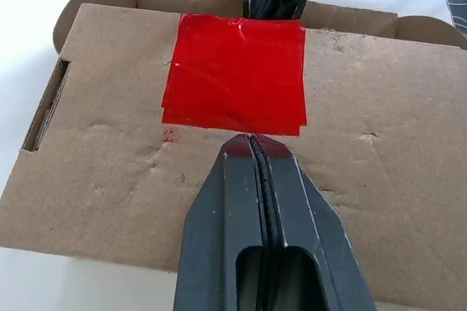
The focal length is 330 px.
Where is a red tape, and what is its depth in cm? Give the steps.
Pixel: (237, 68)
Opposite edges: (170, 70), (302, 78)
Size in the image = √((302 − 170)² + (78 − 70)²) = 132 px
True size ≈ 4.7 cm
Distance = focal length × true size / size in the image = 330 × 4.7 / 132 = 11.8 cm
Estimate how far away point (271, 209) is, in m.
0.066
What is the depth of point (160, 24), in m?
0.129
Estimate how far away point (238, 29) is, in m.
0.127
